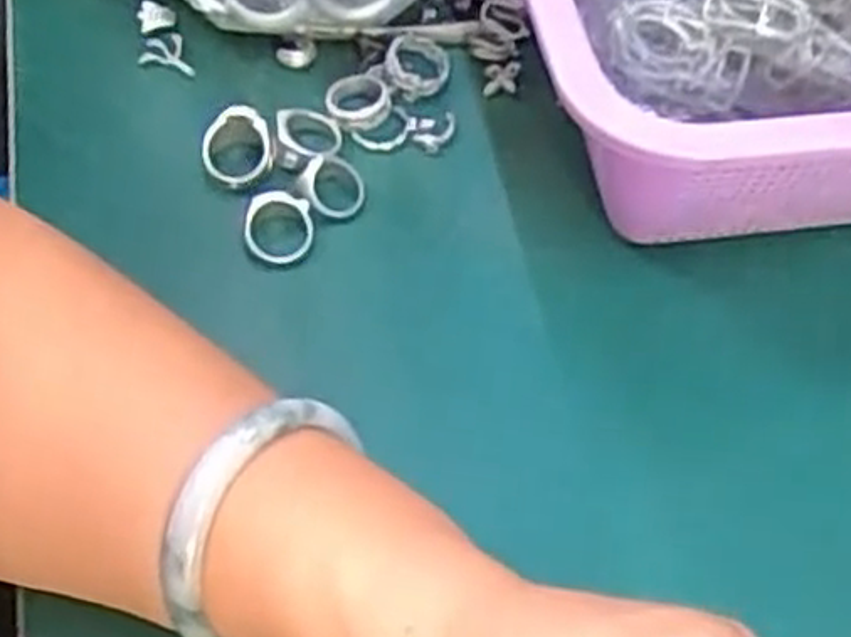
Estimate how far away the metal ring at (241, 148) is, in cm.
40.5
